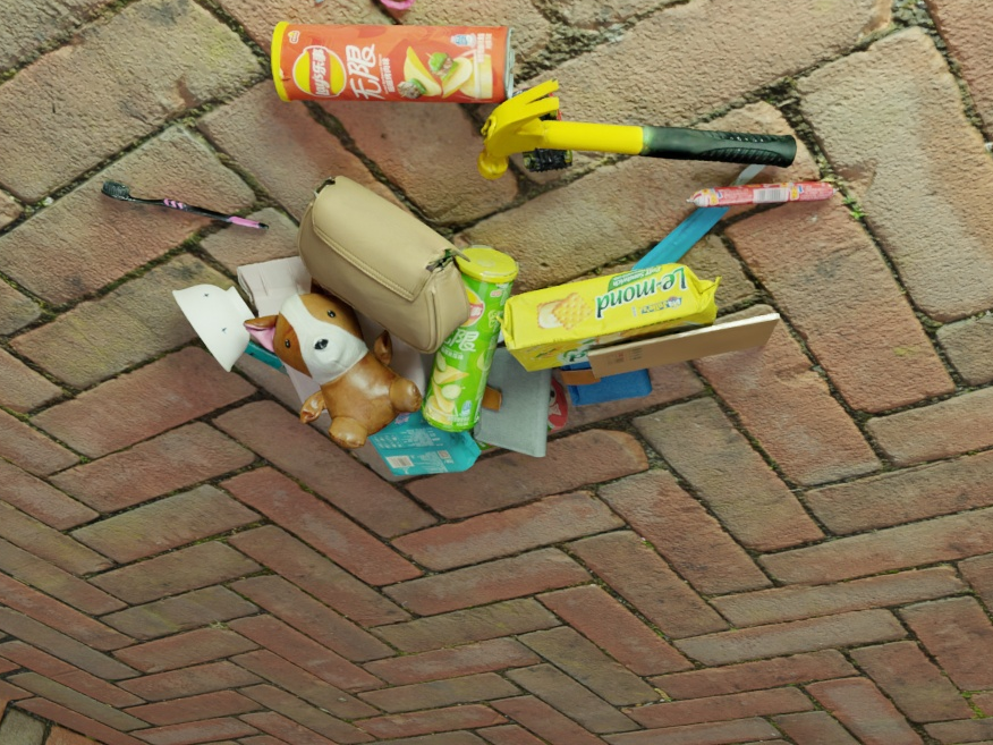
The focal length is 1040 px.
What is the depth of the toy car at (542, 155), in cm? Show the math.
Endpoints: (547, 113), (547, 171)
True span ≈ 5.7 cm
Span in pixels = 171 - 113 = 58 px
Depth = focal length × true span / span in pixels = 1040 × 5.7 / 58 = 102.2 cm
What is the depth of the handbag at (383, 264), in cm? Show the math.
Endpoints: (306, 208), (466, 319)
True span ≈ 20.7 cm
Span in pixels = √((466 - 306)² + (319 - 208)²) = 195 px
Depth = focal length × true span / span in pixels = 1040 × 20.7 / 195 = 110.4 cm
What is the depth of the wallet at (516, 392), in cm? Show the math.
Endpoints: (507, 348), (480, 443)
True span ≈ 12.2 cm
Span in pixels = √((507 - 480)² + (443 - 348)²) = 99 px
Depth = focal length × true span / span in pixels = 1040 × 12.2 / 99 = 128.2 cm
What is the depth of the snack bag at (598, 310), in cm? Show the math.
Endpoints: (502, 332), (720, 283)
True span ≈ 24.7 cm
Span in pixels = √((720 - 502)² + (332 - 283)²) = 223 px
Depth = focal length × true span / span in pixels = 1040 × 24.7 / 223 = 115.2 cm
